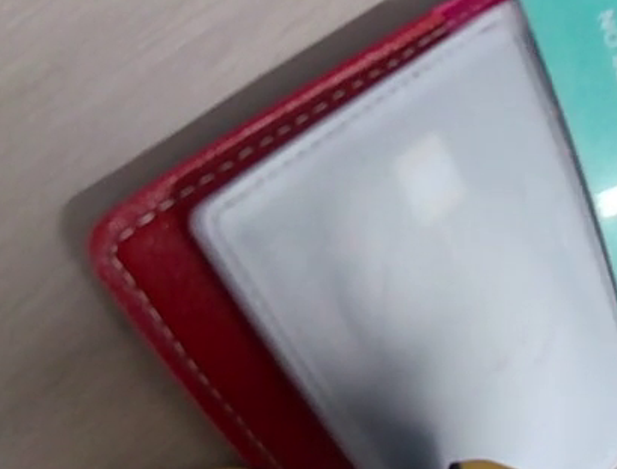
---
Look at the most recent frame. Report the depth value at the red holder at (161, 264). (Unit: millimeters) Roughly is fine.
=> 78
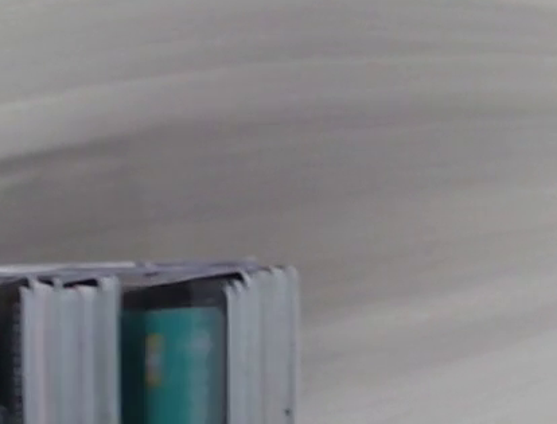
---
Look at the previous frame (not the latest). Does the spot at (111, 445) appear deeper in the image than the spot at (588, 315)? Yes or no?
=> No.
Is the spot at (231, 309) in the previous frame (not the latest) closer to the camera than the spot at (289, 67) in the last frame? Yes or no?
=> Yes.
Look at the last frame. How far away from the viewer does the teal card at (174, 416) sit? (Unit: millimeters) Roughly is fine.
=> 99
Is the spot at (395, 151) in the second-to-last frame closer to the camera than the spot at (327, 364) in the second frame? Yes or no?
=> Yes.
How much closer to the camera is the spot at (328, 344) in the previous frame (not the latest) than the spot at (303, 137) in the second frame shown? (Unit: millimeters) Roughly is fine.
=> 109
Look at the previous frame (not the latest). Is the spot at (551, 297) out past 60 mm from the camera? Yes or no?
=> Yes.
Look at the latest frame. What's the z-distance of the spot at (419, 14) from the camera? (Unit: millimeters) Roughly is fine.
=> 219
